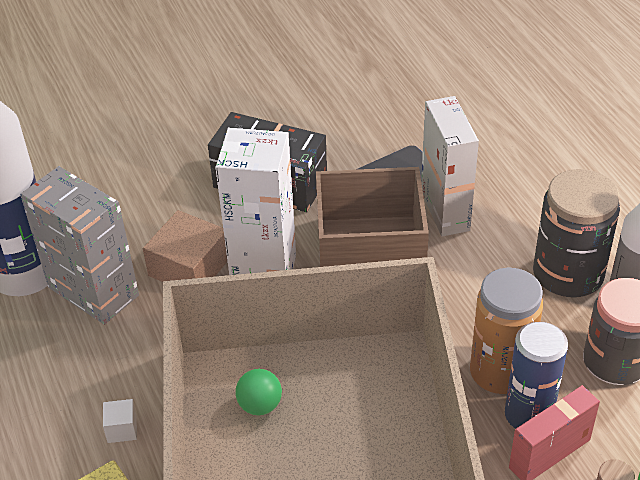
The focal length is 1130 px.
The cube at column 119, row 421 lies at a distance from the jar at column 576, row 232 of about 1.8 feet.
The ball at column 258, row 392 lies at a distance from the point at column 387, row 355 of about 0.6 feet.
The can at column 535, row 371 lies at a distance from the point at column 382, row 191 of about 1.2 feet.
The point at column 535, row 267 lies at a distance from the point at column 378, row 473 of about 1.1 feet.
The point at column 633, row 335 lies at a distance from the point at column 16, row 457 of about 2.2 feet.
From the viewpoint, the point at column 223, row 133 is farther than the jar at column 576, row 232 by approximately 0.6 feet.
The ball at column 258, row 392 sits 4.0 feet from the camera.
